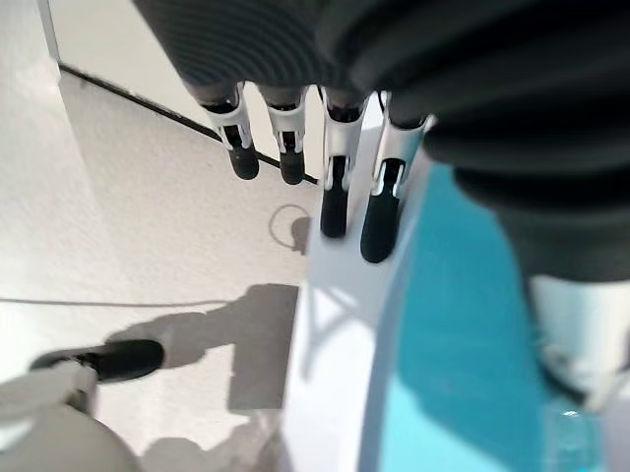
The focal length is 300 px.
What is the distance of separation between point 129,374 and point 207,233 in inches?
12.59

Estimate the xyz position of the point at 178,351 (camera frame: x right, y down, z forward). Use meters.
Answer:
(-0.279, 0.192, 0.635)

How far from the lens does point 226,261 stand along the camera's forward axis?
2.343ft

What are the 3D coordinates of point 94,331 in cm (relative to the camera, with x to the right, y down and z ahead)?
(-40.1, 13.3, 56.3)

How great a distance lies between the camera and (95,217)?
597 millimetres

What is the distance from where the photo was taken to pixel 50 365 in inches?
20.00

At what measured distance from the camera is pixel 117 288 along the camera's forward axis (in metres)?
0.594

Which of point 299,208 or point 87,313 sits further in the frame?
point 299,208

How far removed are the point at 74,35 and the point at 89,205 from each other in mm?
291

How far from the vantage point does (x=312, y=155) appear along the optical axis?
76.0 cm

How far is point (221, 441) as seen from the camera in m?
0.650

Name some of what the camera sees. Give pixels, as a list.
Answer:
- blue panel (463, 344)

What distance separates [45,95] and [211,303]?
20.29 inches

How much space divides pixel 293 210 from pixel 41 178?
520 millimetres

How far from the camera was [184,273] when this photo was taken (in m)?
0.663

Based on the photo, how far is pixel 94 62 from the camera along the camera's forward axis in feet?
1.895

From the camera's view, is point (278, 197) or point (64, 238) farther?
point (278, 197)
